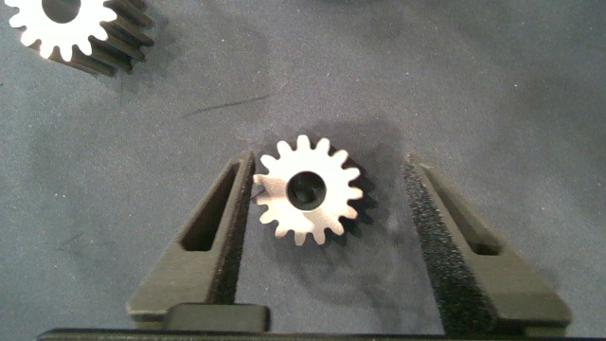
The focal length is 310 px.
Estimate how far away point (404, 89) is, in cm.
13.9
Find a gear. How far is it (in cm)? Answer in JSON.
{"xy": [308, 193], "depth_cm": 12.8}
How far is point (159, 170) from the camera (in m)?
0.141
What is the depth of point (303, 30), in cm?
13.7
